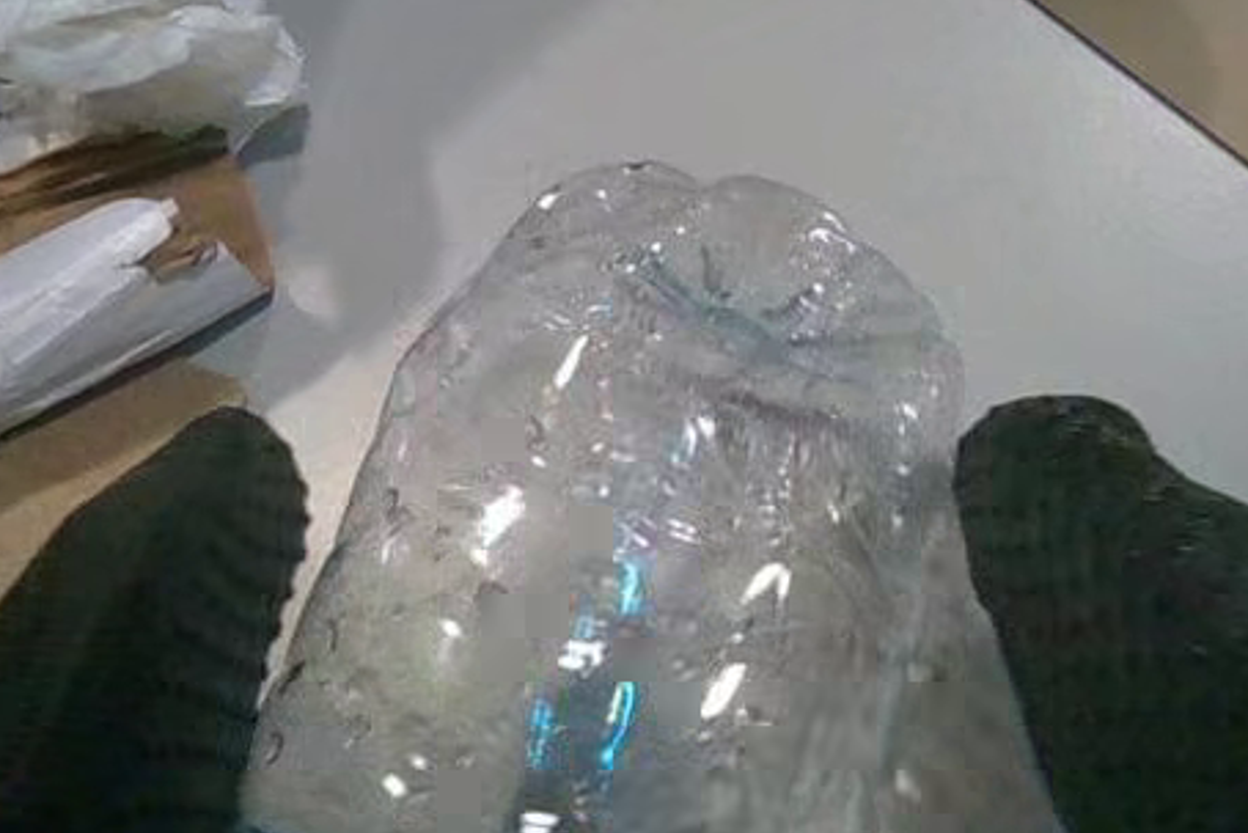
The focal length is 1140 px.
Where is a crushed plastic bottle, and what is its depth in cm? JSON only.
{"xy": [584, 702], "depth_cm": 8.2}
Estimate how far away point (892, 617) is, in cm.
9.7
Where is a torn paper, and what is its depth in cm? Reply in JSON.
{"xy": [100, 37], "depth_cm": 15.0}
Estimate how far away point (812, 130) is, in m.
0.156
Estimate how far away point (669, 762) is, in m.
0.083
